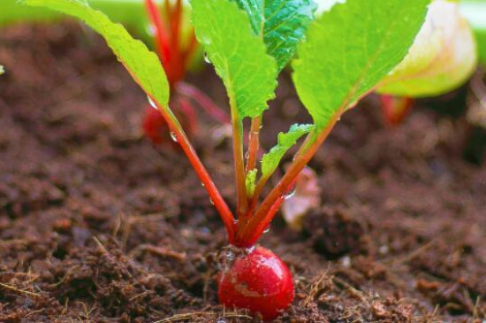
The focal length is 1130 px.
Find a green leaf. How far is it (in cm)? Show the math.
Position in the image: (283, 148)
Opposite edges: (261, 173), (303, 125)
Apparent span = √((303 - 261)² + (173 - 125)²) = 64 px
Actual span ≈ 2.0 cm
Depth = focal length · actual span / apparent span = 1130 · 2.0 / 64 = 35.3 cm
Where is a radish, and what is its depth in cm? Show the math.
Position in the image: (257, 283)
Opposite edges: (220, 275), (292, 291)
Apparent span = √((292 - 220)² + (291 - 275)²) = 74 px
Actual span ≈ 2.5 cm
Depth = focal length · actual span / apparent span = 1130 · 2.5 / 74 = 38.2 cm
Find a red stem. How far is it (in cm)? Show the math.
Position in the image: (200, 171)
Opposite edges: (150, 96), (233, 240)
Apparent span = √((233 - 150)² + (240 - 96)²) = 166 px
Actual span ≈ 5.6 cm
Depth = focal length · actual span / apparent span = 1130 · 5.6 / 166 = 38.1 cm
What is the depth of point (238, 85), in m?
0.36
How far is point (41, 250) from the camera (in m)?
0.42
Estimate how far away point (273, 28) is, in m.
0.37
